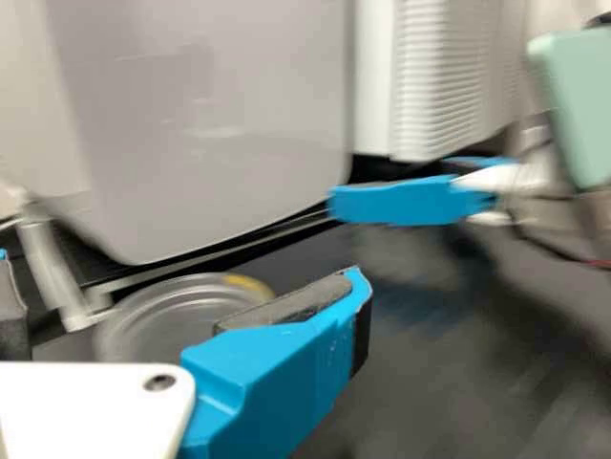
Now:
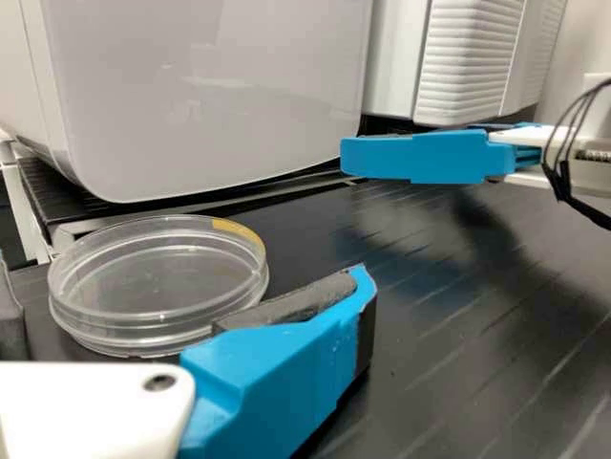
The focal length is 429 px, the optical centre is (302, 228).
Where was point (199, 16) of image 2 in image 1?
[199, 97]
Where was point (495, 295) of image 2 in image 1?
[480, 317]
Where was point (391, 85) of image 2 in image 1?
[373, 124]
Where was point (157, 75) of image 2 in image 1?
[167, 152]
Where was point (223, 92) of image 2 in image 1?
[225, 156]
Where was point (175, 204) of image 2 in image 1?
[191, 258]
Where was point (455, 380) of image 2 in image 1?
[448, 398]
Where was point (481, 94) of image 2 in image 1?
[456, 123]
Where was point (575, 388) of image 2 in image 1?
[548, 395]
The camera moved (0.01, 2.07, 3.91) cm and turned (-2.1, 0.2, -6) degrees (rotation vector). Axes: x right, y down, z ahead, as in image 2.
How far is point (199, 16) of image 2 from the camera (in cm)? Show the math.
Match in image 1: (199, 97)
Lens distortion: small
With the camera's turn undone = (199, 97) rotated by (2.1, -0.2, 6) degrees = (211, 69)
Shift in y = 69 - 16 = 53 px
Pixels from centre = 69 - 228 = -159 px
Depth = (focal length * move down - pixels from centre * move ahead) / shift = (429 * 2.07 - (-159) * 3.91) / 53 = (888.03 - (-621.69)) / 53 = 1509.72 / 53 = 28.5 cm
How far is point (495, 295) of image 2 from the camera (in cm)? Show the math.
Match in image 1: (480, 317)
Lens distortion: small
With the camera's turn undone = (480, 317) rotated by (2.1, -0.2, 6) degrees = (468, 318)
Shift in x = 468 - 495 = -27 px
Pixels from centre = 468 - 302 = 166 px
Depth = (focal length * move right - pixels from centre * move ahead) / shift = (429 * 0.01 - 166 * 3.91) / (-27) = (4.29 - 649.06) / (-27) = -644.77 / (-27) = 23.9 cm
